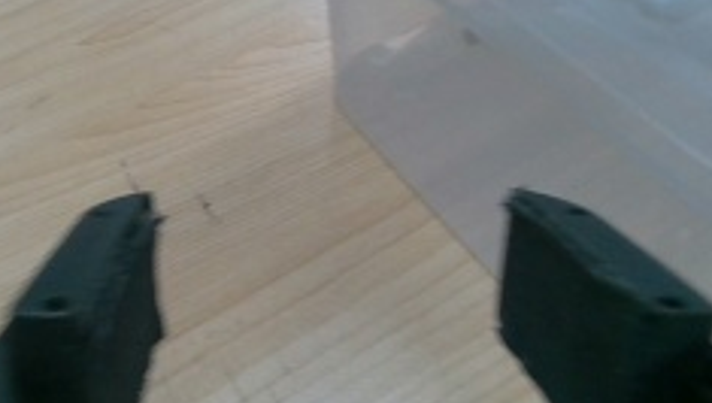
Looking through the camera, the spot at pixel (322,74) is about 27.9 cm away.
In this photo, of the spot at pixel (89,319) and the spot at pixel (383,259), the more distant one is the spot at pixel (383,259).
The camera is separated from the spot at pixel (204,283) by 22.1 cm.
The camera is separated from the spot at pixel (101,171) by 24.8 cm.
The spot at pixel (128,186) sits 24.5 cm from the camera.
